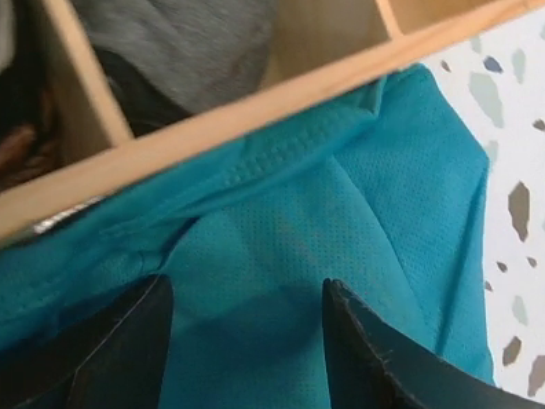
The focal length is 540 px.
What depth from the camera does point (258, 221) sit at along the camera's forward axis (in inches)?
5.92

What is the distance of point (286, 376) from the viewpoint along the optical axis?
0.15m

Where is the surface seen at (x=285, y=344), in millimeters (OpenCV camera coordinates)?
(4, 39, 149)

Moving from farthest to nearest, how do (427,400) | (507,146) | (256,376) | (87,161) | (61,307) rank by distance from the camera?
(507,146) → (256,376) → (61,307) → (87,161) → (427,400)

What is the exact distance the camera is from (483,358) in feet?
0.59

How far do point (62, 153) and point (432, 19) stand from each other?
147 millimetres

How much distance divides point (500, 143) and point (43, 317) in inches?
7.49

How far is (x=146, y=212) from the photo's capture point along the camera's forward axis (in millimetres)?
131

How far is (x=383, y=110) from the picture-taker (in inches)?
6.77

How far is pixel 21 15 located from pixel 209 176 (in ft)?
0.19

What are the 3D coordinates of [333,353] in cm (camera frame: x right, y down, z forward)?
(1.4, 3.3, 12.0)

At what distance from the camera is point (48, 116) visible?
0.11 meters

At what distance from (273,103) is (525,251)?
0.16 m

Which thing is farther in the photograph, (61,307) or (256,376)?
(256,376)

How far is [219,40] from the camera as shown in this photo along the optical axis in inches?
4.81

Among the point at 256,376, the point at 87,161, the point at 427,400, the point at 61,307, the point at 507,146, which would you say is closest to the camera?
the point at 427,400

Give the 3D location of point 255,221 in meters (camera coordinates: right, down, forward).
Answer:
(-0.005, 0.005, 0.150)

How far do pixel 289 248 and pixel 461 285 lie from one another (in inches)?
2.46

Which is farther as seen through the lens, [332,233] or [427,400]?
[332,233]

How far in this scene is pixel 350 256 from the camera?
0.15 meters

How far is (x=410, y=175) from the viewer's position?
0.17m

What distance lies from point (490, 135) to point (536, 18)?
0.07m

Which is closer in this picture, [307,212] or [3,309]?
[3,309]
